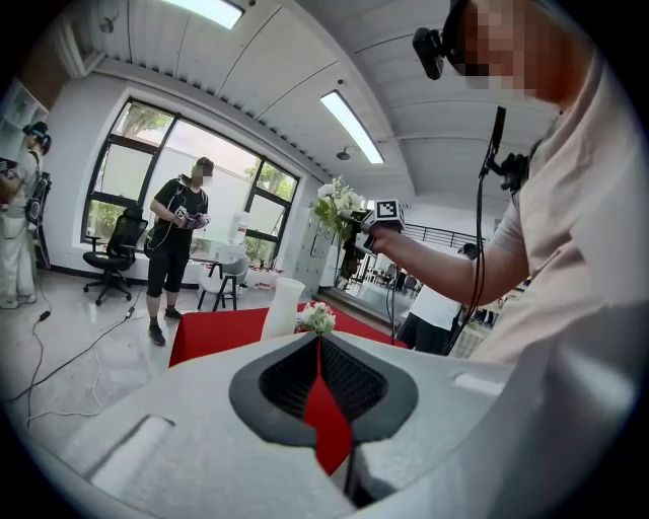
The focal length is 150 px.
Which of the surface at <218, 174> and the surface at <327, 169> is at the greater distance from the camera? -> the surface at <327, 169>
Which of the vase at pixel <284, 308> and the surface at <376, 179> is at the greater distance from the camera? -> the surface at <376, 179>
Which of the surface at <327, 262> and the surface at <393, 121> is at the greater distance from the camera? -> the surface at <327, 262>
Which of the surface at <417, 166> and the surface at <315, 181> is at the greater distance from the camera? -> the surface at <315, 181>
